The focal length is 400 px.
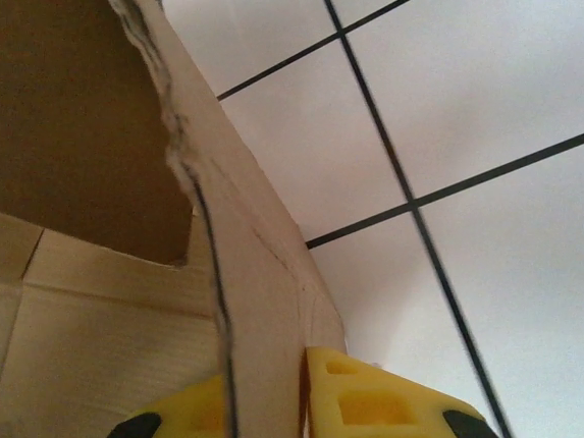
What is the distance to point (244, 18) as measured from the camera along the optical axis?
236 millimetres

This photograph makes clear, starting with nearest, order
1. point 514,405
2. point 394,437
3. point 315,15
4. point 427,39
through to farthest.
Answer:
point 394,437
point 514,405
point 427,39
point 315,15

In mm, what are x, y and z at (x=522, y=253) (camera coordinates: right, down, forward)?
(88, 13, 153)

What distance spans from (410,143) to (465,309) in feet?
0.245

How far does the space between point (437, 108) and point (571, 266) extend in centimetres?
8.3

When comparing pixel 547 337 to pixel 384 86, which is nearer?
pixel 547 337

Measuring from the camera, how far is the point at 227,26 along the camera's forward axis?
0.786ft

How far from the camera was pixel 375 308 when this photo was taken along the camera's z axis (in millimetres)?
169

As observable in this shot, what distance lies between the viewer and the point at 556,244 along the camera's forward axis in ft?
0.491

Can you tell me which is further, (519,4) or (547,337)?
(519,4)

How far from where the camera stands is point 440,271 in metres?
0.162

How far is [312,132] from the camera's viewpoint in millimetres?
200

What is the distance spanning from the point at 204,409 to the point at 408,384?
3.6 cm

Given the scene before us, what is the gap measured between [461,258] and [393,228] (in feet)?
0.097

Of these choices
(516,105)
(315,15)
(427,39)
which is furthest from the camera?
(315,15)

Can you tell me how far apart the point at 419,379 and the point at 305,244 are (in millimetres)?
73

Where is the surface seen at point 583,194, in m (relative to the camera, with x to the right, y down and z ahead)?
(0.109, -0.009, 0.150)

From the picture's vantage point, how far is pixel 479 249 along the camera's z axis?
0.159 metres

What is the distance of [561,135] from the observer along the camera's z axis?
158 mm

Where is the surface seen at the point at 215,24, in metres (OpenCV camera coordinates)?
(-0.046, -0.117, 0.244)

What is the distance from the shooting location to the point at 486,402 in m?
0.146

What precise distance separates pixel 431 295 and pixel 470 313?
0.051ft

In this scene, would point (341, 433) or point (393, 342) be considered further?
point (393, 342)
